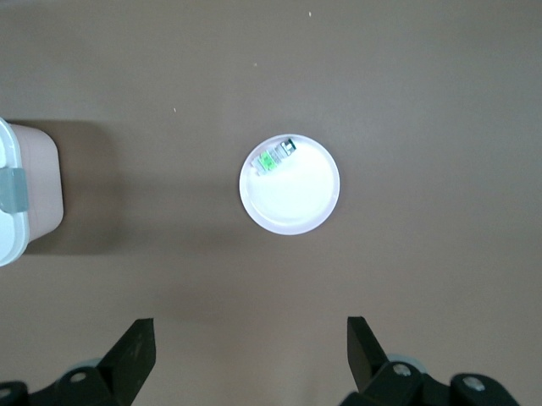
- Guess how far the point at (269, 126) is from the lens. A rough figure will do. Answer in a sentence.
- The distance from the camera to the point at (269, 126) is 60 centimetres.
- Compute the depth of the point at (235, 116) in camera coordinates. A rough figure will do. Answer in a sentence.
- In this image, the depth of the point at (235, 116) is roughly 60 centimetres.
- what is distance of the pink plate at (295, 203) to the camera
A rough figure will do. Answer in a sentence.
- In this image, the depth of the pink plate at (295, 203) is roughly 62 centimetres.
